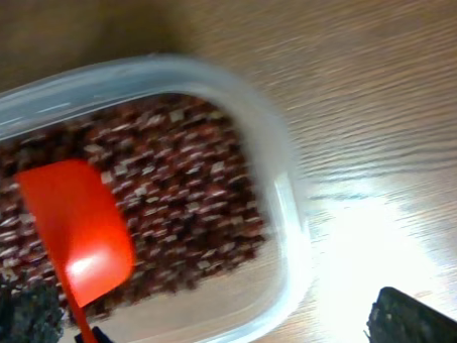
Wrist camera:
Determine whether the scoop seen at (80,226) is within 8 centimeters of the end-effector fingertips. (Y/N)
Y
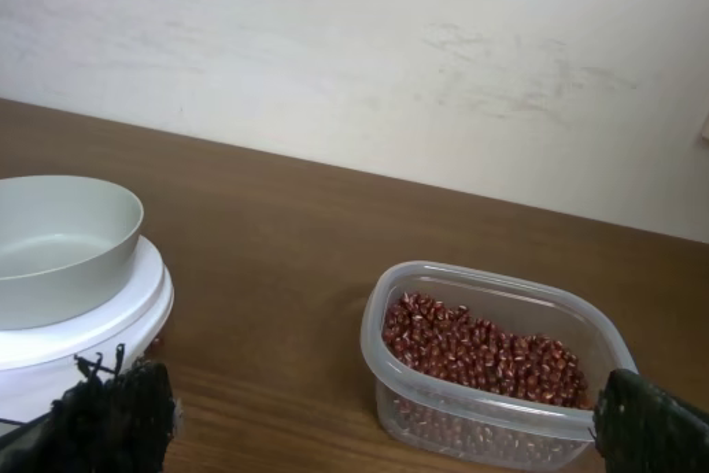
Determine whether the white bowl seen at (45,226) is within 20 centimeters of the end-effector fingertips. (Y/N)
N
